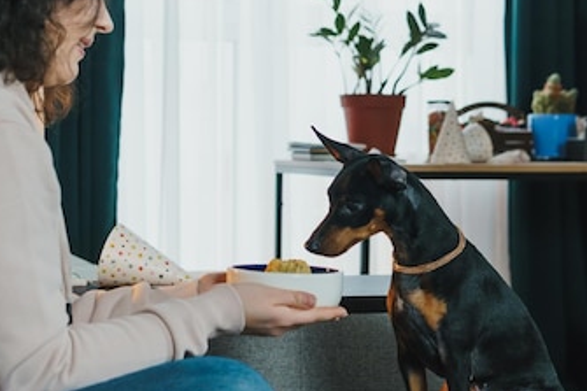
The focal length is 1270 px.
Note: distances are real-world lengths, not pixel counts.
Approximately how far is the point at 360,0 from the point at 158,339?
9.55 feet

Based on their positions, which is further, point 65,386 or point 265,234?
point 265,234

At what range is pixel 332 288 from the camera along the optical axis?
4.84 feet

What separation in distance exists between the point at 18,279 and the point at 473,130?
245 cm

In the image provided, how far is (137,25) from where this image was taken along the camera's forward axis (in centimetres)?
380

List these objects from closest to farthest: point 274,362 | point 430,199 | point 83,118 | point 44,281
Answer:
point 44,281, point 430,199, point 274,362, point 83,118

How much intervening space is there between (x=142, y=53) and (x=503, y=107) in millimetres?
1091

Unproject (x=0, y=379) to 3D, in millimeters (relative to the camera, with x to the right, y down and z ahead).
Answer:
(-268, 169, 1160)

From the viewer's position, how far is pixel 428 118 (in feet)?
12.3

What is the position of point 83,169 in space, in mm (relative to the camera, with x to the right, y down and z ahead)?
(-615, -76, 3694)

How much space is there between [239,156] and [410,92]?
60 cm

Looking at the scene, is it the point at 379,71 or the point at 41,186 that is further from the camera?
the point at 379,71

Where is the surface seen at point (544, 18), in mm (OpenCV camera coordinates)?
(815, -578, 4197)

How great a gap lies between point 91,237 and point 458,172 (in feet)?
3.63

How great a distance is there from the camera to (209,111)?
153 inches

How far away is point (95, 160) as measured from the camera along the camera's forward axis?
145 inches

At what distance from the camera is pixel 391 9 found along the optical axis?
13.5 ft

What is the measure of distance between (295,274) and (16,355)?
396 mm

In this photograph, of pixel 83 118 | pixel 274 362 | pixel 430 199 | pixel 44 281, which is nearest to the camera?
pixel 44 281

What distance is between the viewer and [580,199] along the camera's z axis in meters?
4.28

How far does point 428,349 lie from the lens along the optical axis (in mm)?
1611

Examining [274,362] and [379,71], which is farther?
[379,71]

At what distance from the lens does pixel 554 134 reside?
12.2ft
